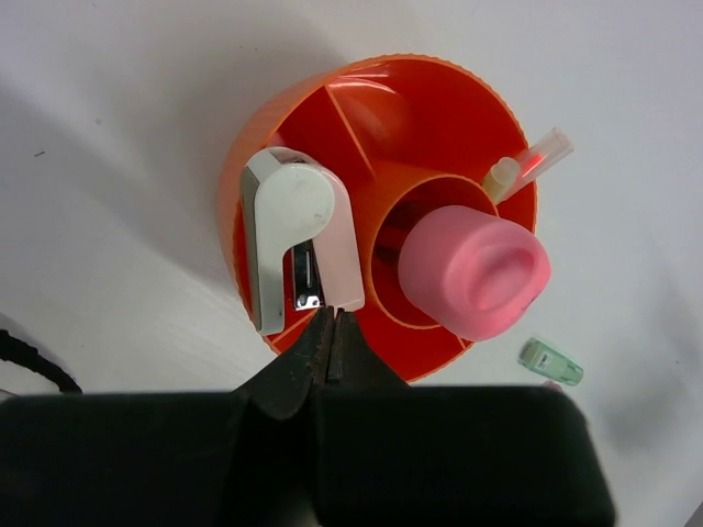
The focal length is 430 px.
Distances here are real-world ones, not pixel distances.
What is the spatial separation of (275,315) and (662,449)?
61.4cm

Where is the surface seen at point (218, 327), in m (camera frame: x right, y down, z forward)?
(-0.084, 0.039, 0.262)

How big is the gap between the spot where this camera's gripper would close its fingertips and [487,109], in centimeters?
11.9

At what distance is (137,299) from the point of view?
0.781ft

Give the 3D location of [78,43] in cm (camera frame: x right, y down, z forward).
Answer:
(-12.7, -10.1, 19.5)

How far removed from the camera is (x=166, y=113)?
21.7 centimetres

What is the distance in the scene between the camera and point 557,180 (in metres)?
0.34

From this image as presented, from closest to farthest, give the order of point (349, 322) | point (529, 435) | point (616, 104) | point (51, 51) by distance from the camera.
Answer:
1. point (529, 435)
2. point (349, 322)
3. point (51, 51)
4. point (616, 104)

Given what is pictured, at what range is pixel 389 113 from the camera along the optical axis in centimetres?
24.8

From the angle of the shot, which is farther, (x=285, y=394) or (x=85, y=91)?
(x=85, y=91)

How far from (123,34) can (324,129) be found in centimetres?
11.1

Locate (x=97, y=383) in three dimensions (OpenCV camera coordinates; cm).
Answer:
(-14.7, 6.8, 24.2)

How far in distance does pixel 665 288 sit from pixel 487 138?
36.1cm

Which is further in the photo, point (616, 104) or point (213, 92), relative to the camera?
point (616, 104)

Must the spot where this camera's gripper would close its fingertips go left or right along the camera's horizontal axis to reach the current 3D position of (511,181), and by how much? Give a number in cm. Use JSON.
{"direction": "right", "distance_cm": 7.0}

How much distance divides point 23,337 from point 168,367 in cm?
7.4

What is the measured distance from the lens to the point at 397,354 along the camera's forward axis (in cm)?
22.7

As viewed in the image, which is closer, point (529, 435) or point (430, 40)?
point (529, 435)

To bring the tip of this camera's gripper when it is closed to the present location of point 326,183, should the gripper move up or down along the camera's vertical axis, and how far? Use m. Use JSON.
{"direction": "up", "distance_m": 0.044}

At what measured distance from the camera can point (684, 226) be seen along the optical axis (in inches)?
16.75

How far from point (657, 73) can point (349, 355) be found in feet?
1.29

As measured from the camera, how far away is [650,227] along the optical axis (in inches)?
15.92

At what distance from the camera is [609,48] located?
1.050 feet

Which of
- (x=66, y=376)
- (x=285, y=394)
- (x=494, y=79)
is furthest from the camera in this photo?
(x=494, y=79)

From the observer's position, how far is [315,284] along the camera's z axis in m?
0.15

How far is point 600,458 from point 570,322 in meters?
0.21

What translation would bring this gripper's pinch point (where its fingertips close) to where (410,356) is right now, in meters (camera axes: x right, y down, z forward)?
(0.035, 0.030, 0.077)
